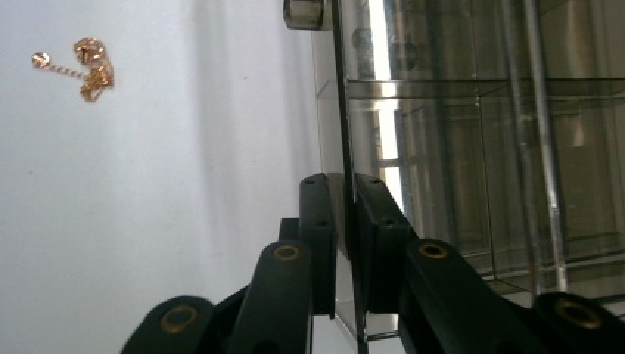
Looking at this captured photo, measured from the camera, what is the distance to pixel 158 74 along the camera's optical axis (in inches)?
6.66

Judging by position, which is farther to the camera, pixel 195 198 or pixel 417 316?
pixel 195 198

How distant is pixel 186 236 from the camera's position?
6.64 inches

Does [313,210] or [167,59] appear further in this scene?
[167,59]

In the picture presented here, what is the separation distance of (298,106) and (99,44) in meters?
0.107

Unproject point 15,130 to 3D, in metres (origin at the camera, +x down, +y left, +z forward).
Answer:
(-0.022, 0.144, 0.155)

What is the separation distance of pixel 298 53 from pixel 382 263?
0.144m

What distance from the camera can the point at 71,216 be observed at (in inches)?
6.23

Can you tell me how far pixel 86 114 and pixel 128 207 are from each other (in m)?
0.052

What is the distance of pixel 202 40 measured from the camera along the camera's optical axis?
0.572ft

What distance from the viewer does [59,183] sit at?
158mm

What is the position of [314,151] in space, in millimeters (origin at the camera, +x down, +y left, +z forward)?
(-15, -2, 185)

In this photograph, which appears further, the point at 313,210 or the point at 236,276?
the point at 236,276

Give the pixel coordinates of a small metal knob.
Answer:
(304, 14)

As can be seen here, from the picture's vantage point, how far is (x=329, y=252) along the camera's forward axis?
7.6cm

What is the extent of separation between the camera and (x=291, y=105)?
18.3 centimetres

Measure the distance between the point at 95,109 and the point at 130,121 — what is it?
0.058 feet

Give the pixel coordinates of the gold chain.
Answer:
(98,77)

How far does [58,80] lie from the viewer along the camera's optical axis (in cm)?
15.9
